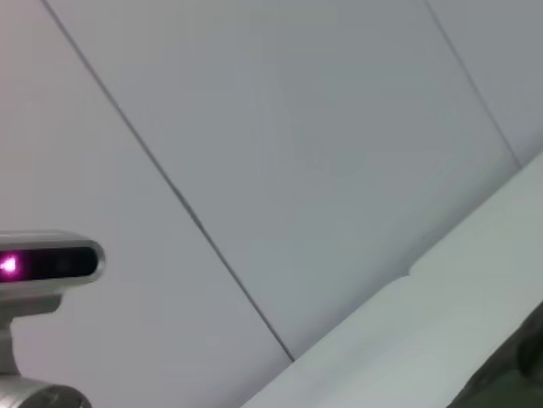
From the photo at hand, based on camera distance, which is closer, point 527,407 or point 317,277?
point 527,407

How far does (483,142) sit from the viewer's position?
1.021m

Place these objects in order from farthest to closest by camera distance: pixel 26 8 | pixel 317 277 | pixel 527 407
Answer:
pixel 317 277, pixel 26 8, pixel 527 407

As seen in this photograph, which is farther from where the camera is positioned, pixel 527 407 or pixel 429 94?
pixel 429 94

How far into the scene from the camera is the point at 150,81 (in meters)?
0.875

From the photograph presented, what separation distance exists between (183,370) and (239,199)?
192 millimetres

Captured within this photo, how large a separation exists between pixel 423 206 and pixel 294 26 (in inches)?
10.37

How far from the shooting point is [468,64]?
101.2 cm

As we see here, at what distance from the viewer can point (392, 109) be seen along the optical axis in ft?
3.202

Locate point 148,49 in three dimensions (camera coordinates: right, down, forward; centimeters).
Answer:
(-12.6, -15.9, 87.4)

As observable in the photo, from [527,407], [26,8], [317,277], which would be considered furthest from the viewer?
[317,277]

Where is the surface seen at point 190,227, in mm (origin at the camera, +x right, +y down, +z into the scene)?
(-86, 25, 890)

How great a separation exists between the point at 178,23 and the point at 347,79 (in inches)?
7.96

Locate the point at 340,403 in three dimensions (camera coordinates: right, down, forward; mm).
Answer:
(61, 178, 733)

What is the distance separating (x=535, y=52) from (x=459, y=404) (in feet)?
2.031

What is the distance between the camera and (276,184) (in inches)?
36.41

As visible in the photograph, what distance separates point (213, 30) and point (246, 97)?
0.256 ft

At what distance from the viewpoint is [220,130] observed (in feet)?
2.961

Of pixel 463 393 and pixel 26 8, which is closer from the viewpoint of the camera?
pixel 463 393

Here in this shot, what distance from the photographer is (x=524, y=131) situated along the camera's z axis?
41.11 inches

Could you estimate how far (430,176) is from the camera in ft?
3.261

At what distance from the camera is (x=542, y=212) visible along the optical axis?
2.771 feet

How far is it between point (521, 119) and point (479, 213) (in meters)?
0.163
